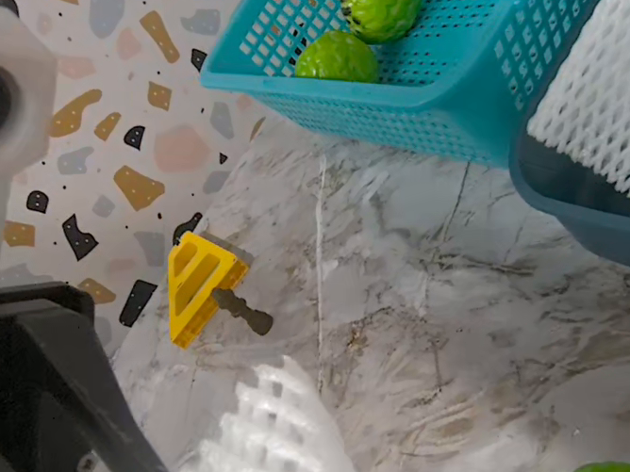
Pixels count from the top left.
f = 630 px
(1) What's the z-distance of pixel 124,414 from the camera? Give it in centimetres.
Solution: 17 centimetres.
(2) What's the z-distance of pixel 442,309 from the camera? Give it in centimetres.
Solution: 40 centimetres.
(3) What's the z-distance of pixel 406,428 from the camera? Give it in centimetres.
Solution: 37 centimetres.
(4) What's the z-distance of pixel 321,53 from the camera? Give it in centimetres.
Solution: 56 centimetres.
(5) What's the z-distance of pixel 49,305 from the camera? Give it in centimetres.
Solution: 19 centimetres.
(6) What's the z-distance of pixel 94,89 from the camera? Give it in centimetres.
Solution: 74 centimetres.
